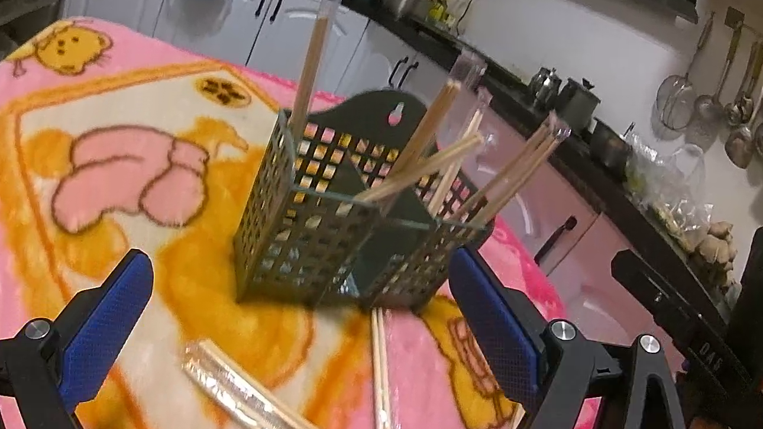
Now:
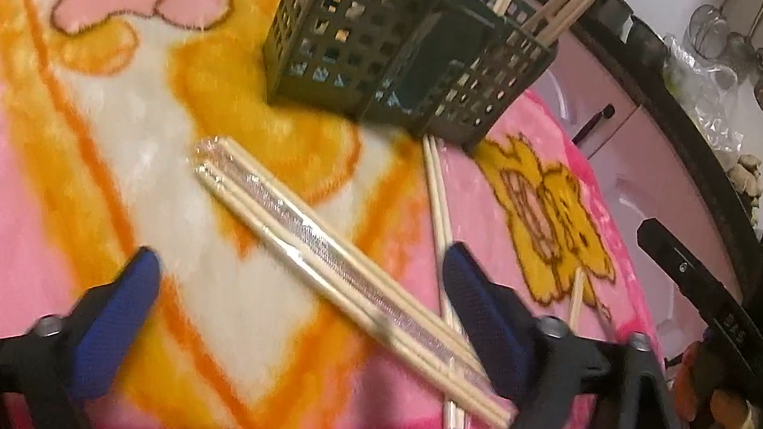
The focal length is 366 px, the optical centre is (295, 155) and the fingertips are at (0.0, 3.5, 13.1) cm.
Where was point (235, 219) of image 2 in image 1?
[214, 404]
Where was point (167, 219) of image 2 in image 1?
[164, 403]
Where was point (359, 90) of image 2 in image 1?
[312, 288]
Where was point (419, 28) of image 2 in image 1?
[361, 243]
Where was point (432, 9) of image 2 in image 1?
[371, 228]
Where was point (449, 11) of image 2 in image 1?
[385, 227]
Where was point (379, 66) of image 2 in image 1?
[327, 270]
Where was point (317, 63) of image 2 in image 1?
[275, 273]
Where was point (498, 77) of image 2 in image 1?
[437, 258]
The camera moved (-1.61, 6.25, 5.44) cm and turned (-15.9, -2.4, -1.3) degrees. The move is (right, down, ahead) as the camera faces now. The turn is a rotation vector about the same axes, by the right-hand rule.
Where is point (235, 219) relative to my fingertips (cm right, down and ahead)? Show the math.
In image 1: (214, 404)
Lens distortion: too large to triangulate
Depth ≈ 15.2 cm
Right of the camera = (x − centre x) × depth ÷ focal length = (235 − 295) × 15.2 ÷ 366 = -2.5 cm
Down from the camera = (y − centre y) × depth ÷ focal length = (219 − 155) × 15.2 ÷ 366 = 2.7 cm
Offset = (right, down, depth) − fingertips = (-2.5, 2.7, 15.2) − (0.0, 3.5, 13.1) = (-2.5, -0.8, 2.1) cm
Between the fingers? no
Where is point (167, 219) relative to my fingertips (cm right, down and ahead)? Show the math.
In image 1: (164, 403)
Lens distortion: too large to triangulate
Depth ≈ 13.9 cm
Right of the camera ≈ -5.2 cm
Down from the camera ≈ 2.6 cm
Offset = (right, down, depth) − fingertips = (-5.2, 2.6, 13.9) − (0.0, 3.5, 13.1) = (-5.2, -0.9, 0.8) cm
Between the fingers? no
